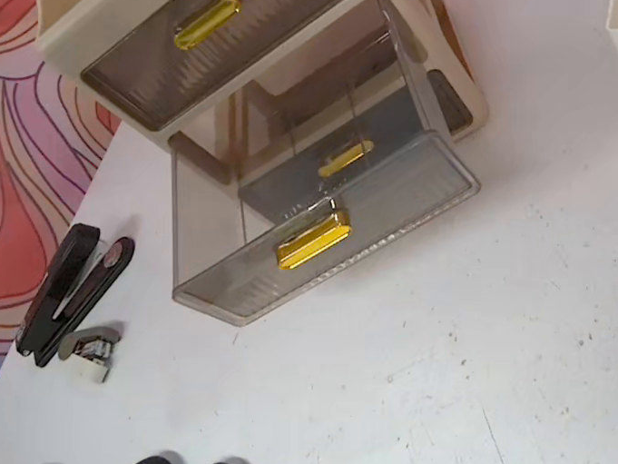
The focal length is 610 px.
Is distance camera to the stapler @ (70, 288) smaller than 30 centimetres? -> nope
82 centimetres — is the surface at (280, 12) closer than that to the camera? -> yep
Which is farther out, the surface at (20, 133) or the surface at (249, 209)? -> the surface at (20, 133)
Say the depth of the surface at (493, 157). (in cm) Round it. -> approximately 45 centimetres
Depth estimate for the surface at (448, 386), please. (in cm) Round it. -> approximately 40 centimetres
How much distance separates the camera from the surface at (111, 452) in cm? Round it. -> approximately 58 centimetres
